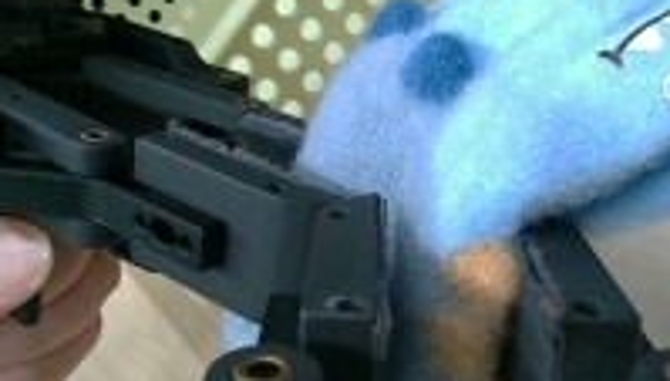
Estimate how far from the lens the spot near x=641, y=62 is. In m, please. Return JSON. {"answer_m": 0.085}
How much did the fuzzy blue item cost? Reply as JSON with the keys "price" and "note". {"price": null, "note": "The photo doesn't show what it cost."}
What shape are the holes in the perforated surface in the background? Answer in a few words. Round, like small circles.
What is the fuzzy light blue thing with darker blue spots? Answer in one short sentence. It looks like a soft plush toy.
